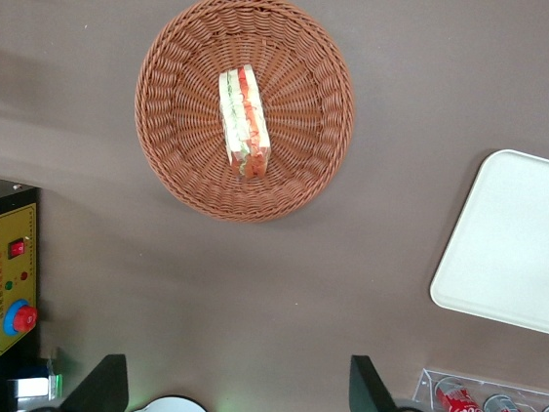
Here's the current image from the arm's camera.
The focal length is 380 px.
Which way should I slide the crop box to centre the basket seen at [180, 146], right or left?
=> Left.
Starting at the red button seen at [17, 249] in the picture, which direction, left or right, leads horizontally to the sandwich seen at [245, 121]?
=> Right.
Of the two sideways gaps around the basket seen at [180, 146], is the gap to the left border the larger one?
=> No.
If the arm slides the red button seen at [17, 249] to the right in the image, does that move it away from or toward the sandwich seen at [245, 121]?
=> Toward.
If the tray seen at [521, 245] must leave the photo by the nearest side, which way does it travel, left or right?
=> Right.
